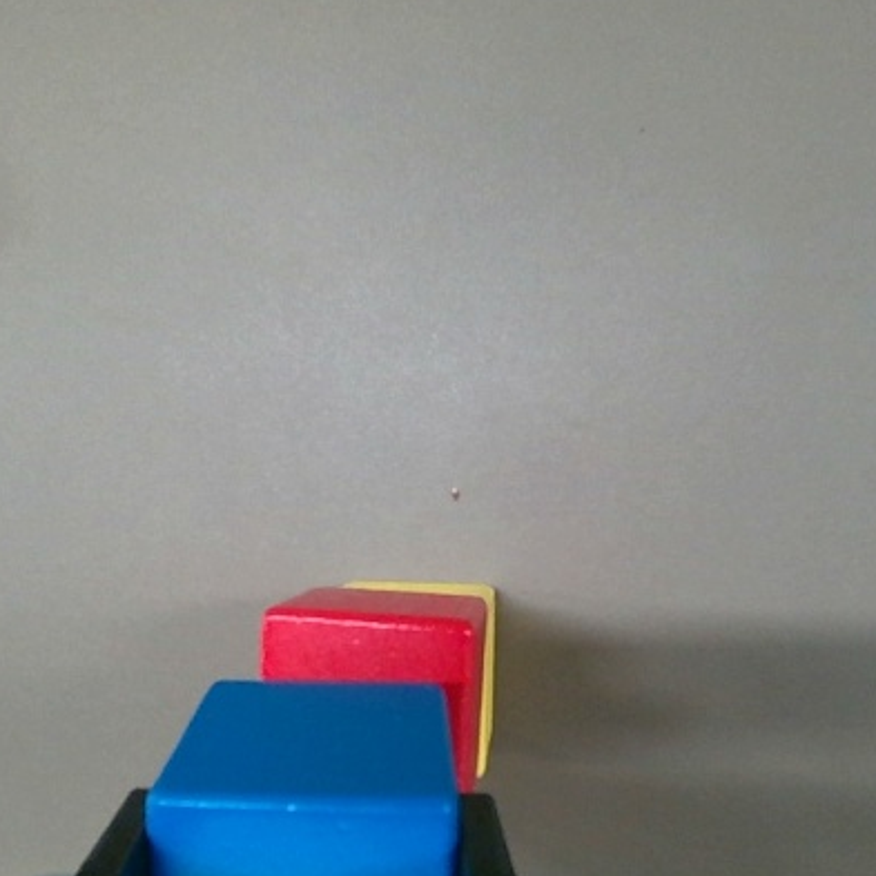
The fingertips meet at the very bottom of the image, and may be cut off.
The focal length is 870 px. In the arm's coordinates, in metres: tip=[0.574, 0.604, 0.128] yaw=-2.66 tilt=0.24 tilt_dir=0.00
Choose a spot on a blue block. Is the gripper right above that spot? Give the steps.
Blue block: at (302, 850)
Where the gripper would land: (316, 841)
Offset right in the image ~ 0.005 m
Offset up in the image ~ 0.007 m
Image right, in the arm's axes = (cos(yaw), sin(yaw)) = (cos(-2.66), sin(-2.66)) = (-0.886, -0.463)
Image up, in the arm's axes = (-sin(yaw), cos(yaw)) = (0.463, -0.886)
Move = offset right * image right + offset up * image up = 0.005 * (-0.886, -0.463) + 0.007 * (0.463, -0.886) = (-0.001, -0.009) m
Goal = tip + move = (0.574, 0.604) + (-0.001, -0.009) = (0.573, 0.595) m
Length of the move = sqrt((-0.001)**2 + (-0.009)**2) = 0.009 m
Lined up (within 0.02 m)? 0.009 < 0.02, so yes
